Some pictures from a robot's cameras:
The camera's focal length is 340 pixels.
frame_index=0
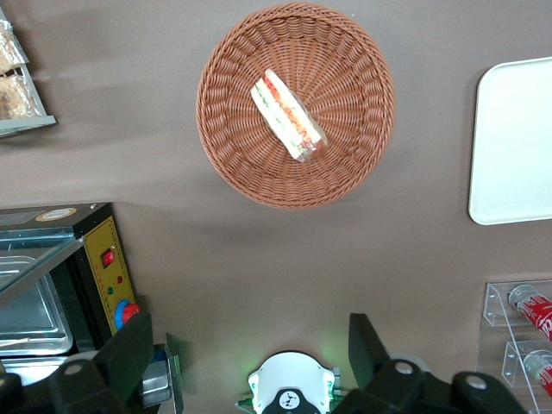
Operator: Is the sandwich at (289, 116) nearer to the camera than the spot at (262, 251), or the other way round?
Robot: the sandwich at (289, 116)
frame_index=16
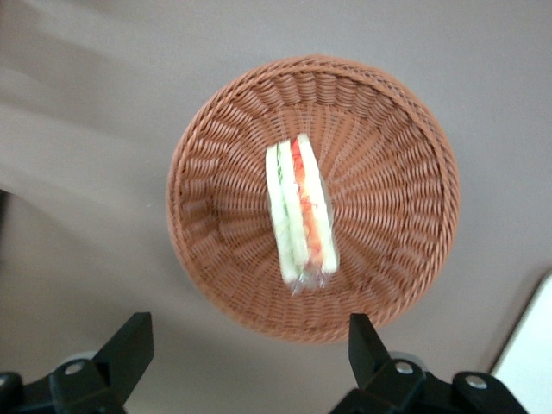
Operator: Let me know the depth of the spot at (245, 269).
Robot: 39.7 cm
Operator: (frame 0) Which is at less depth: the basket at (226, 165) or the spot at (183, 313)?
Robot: the basket at (226, 165)
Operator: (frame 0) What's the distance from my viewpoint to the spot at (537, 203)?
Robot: 58.0 cm
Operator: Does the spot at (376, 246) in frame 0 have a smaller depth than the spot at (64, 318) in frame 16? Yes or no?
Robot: no
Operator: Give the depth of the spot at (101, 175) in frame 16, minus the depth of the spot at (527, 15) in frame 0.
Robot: -8.7 cm
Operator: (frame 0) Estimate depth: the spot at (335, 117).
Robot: 53.0 cm
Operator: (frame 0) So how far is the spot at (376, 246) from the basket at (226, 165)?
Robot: 31.2 cm
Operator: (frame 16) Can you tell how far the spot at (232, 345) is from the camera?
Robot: 42.9 cm
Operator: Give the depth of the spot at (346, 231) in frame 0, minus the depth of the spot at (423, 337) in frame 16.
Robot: 20.4 cm
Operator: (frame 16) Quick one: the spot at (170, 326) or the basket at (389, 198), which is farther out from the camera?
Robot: the spot at (170, 326)
